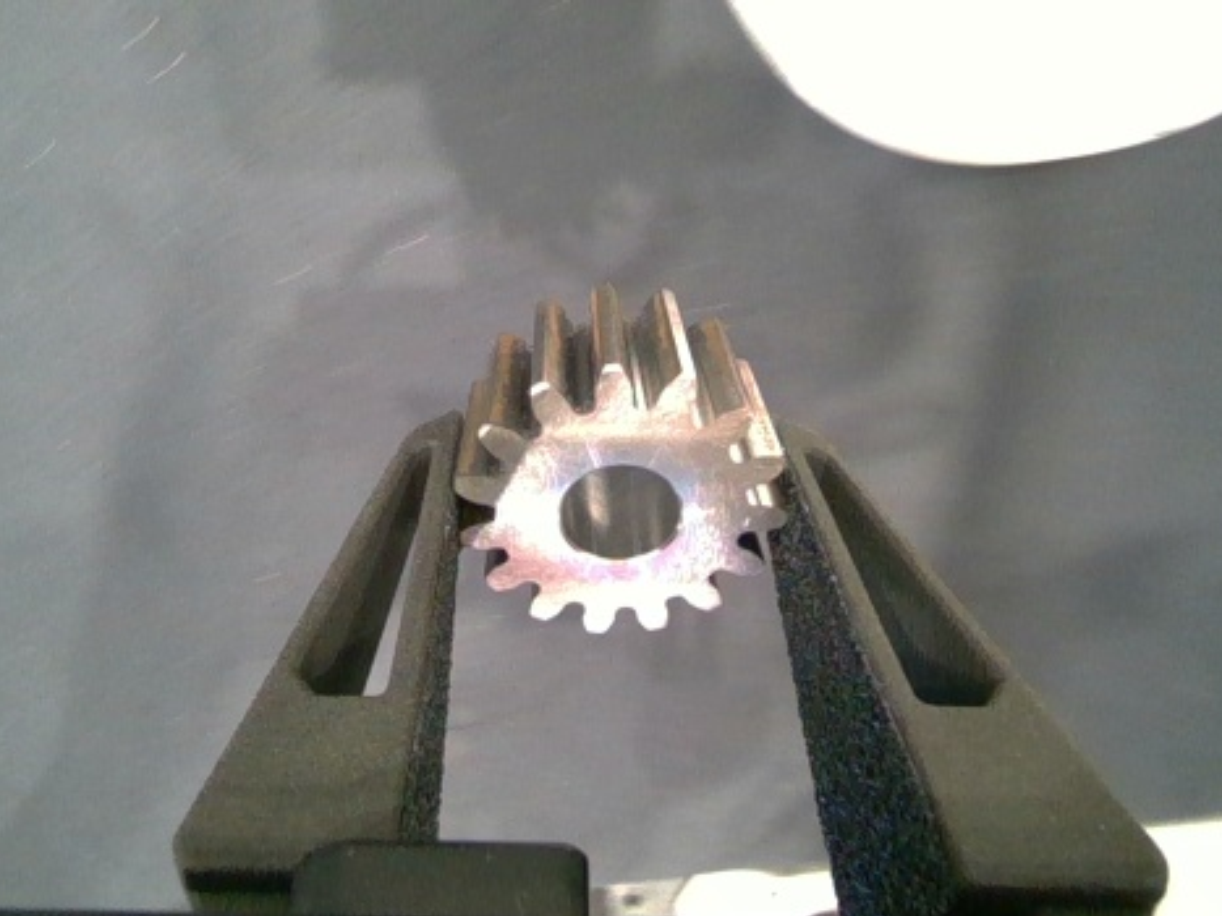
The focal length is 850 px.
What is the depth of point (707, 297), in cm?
18.0
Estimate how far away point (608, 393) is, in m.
0.095
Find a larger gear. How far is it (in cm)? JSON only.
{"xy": [618, 454], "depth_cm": 9.9}
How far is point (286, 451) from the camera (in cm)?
19.4
